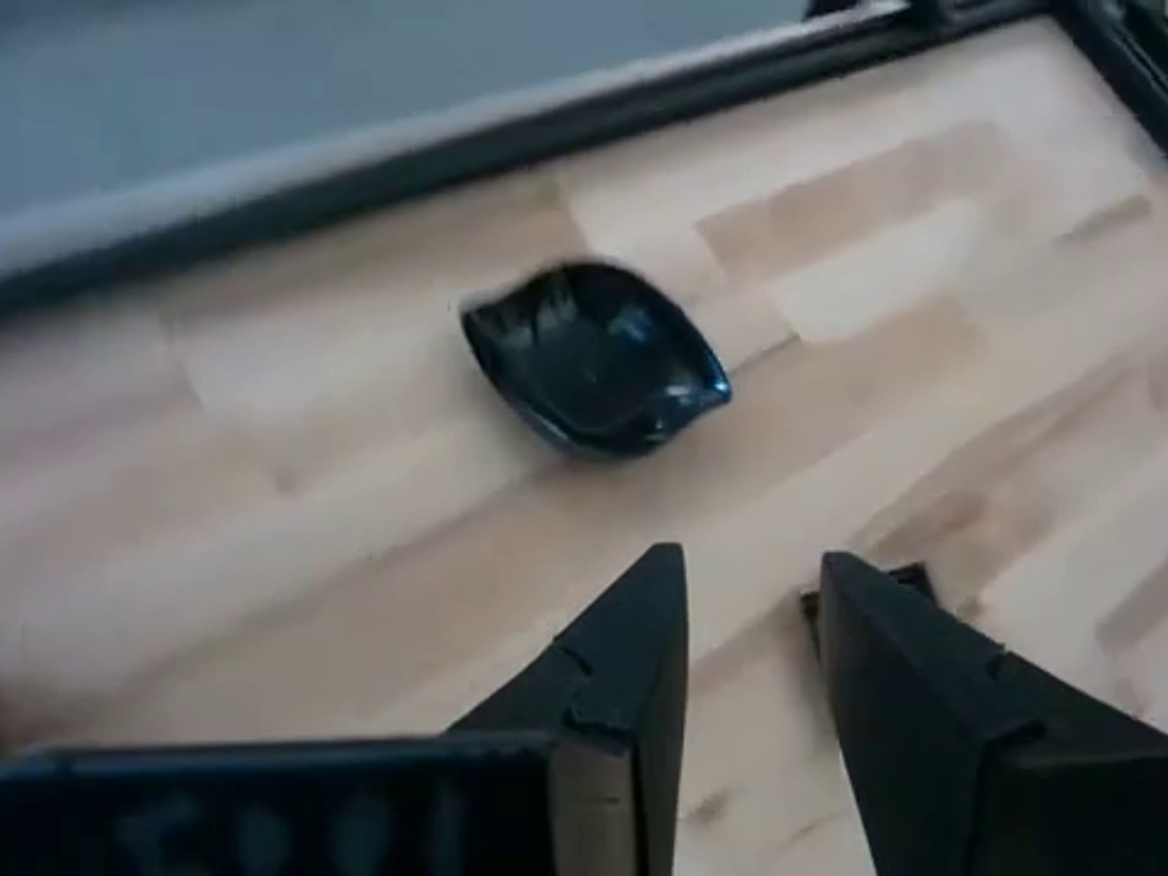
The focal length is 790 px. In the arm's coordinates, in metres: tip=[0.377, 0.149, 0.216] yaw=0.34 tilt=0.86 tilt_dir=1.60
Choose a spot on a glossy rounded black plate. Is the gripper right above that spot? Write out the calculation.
Glossy rounded black plate: pixel (594, 354)
Spot straight below the gripper: (534, 733)
Offset right in the picture: about 0.009 m
Offset up in the picture: about 0.145 m
Picture right, in the arm's axes = (cos(yaw), sin(yaw)) = (cos(0.34), sin(0.34)) = (0.943, 0.333)
Picture up, in the arm's axes = (-sin(yaw), cos(yaw)) = (-0.333, 0.943)
Move = offset right * picture right + offset up * picture up = 0.009 * (0.943, 0.333) + 0.145 * (-0.333, 0.943) = (-0.040, 0.140) m
Target = tip + move = (0.377, 0.149) + (-0.040, 0.140) = (0.337, 0.289) m
Length of the move = sqrt((-0.040)^2 + 0.140^2) = 0.146 m
Lined up (within 0.02 m)? 0.146 >= 0.02, so no
